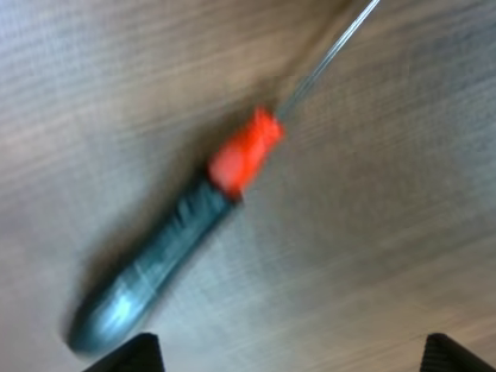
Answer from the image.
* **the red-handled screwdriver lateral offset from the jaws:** left 57 millimeters
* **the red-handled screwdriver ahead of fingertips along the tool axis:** 28 millimeters
